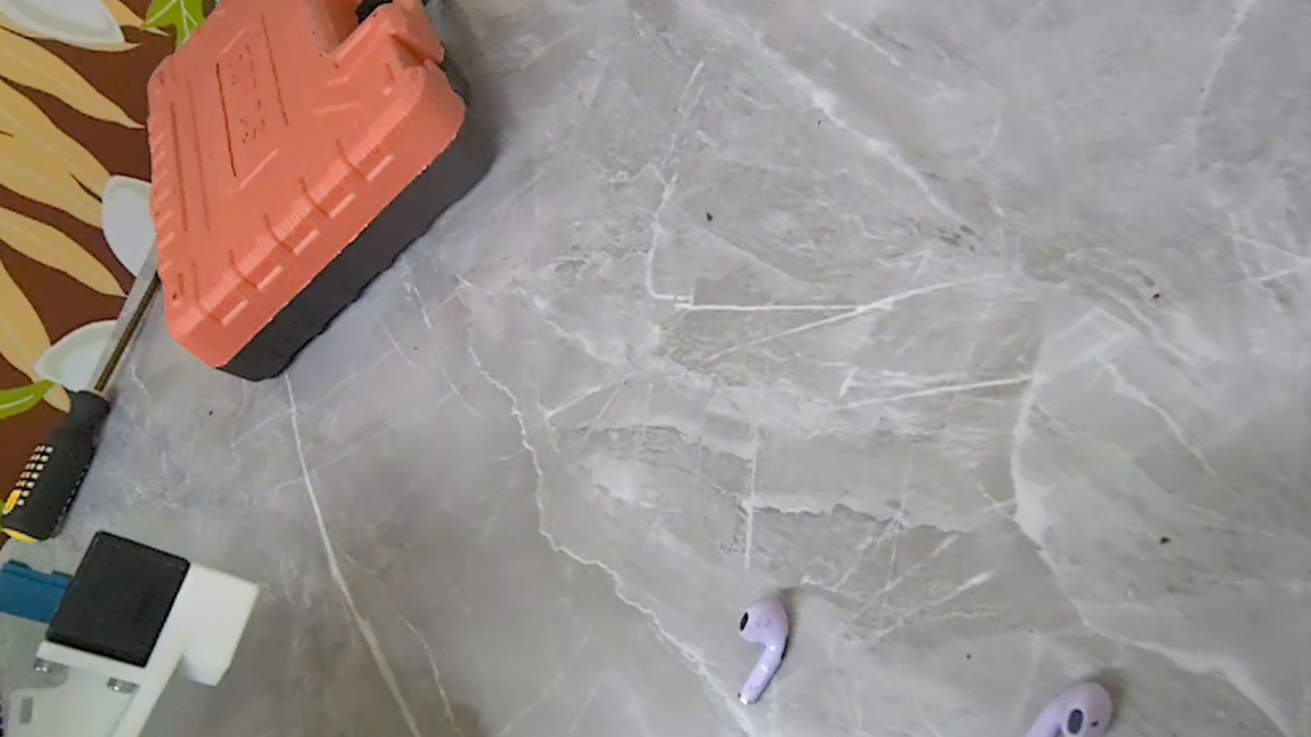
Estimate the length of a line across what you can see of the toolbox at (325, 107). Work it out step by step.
Physical size ~ 19.4 cm
Endpoints: (158, 272), (424, 12)
Size in the image = sqrt((424 - 158)**2 + (272 - 12)**2) = 372 px
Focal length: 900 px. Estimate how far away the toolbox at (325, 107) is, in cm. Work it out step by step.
Depth = focal length * physical size / size in the image = 900 * 19.4 / 372 = 46.9 cm
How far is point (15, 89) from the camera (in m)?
0.632
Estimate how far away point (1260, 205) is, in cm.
27.4
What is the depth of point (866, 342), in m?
0.325
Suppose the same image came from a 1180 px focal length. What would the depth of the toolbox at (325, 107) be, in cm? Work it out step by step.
Depth = focal length * physical size / size in the image = 1180 * 19.4 / 372 = 61.5 cm
